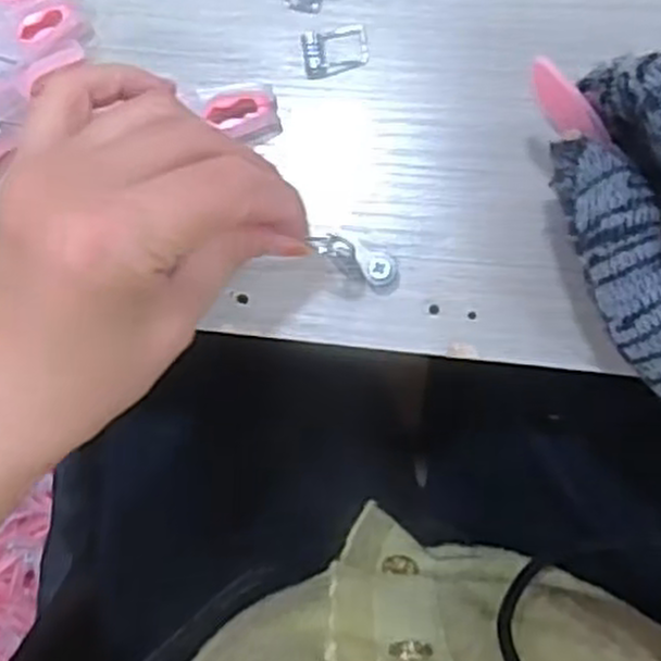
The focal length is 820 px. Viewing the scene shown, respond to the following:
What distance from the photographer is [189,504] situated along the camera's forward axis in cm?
47.5

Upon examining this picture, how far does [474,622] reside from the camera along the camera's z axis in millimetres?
309

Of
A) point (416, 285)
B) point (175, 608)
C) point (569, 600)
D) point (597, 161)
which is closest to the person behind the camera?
point (597, 161)

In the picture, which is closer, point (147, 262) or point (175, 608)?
point (147, 262)

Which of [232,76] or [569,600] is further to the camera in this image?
[569,600]

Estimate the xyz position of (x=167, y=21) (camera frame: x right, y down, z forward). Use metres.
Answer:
(-0.062, -0.117, 0.307)

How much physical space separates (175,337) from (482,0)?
167 millimetres

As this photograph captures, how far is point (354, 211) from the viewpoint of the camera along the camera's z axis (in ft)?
0.987

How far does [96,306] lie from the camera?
8.36 inches

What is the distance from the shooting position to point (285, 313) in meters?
0.302

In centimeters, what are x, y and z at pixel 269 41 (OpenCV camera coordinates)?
(-2.3, -10.6, 30.3)

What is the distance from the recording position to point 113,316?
0.719 ft

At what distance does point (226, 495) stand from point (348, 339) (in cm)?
20.5

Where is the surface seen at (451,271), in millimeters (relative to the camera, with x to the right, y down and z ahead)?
(43, -21, 297)

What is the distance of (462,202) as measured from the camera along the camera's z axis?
0.981 ft

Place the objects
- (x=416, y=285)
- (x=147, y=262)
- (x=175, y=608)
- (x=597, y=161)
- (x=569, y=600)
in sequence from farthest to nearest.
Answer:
1. (x=175, y=608)
2. (x=569, y=600)
3. (x=416, y=285)
4. (x=597, y=161)
5. (x=147, y=262)

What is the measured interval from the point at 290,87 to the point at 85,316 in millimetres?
133

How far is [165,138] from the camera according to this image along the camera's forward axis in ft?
0.766

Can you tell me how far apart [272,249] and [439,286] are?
6.9 centimetres

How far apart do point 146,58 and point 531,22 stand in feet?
0.462

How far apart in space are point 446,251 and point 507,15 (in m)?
0.087

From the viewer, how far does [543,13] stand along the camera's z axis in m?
0.299
